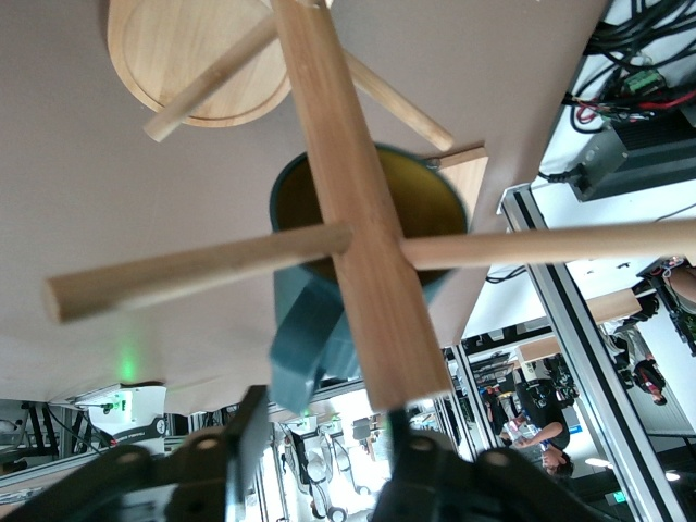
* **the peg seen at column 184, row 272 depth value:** 9 cm
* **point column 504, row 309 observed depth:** 142 cm
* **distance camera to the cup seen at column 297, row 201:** 17 cm
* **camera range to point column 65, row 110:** 33 cm
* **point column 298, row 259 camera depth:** 12 cm
